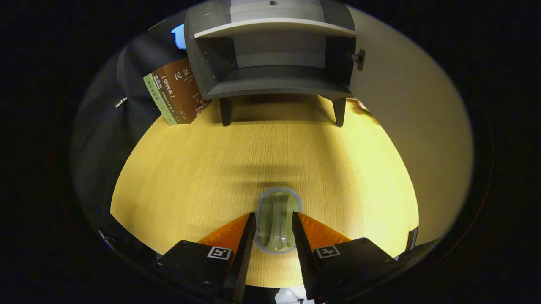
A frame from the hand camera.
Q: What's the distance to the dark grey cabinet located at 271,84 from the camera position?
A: From the viewpoint of this photo, the dark grey cabinet located at 271,84 is 281 millimeters away.
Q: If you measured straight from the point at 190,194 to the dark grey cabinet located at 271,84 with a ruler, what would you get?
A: A string stretched from the point at 190,194 to the dark grey cabinet located at 271,84 would measure 339 millimeters.
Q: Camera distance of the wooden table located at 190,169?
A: Seen from the camera, the wooden table located at 190,169 lies at a depth of 297 millimeters.
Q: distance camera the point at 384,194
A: Looking through the camera, the point at 384,194 is about 218 millimeters away.
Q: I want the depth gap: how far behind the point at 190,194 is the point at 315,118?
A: How much farther the point at 315,118 is than the point at 190,194 from the camera: 107 millimeters.
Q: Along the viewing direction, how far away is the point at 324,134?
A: The depth at the point at 324,134 is 328 millimeters.
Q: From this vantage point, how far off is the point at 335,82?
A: The z-distance from the camera to the point at 335,82 is 293 millimeters.
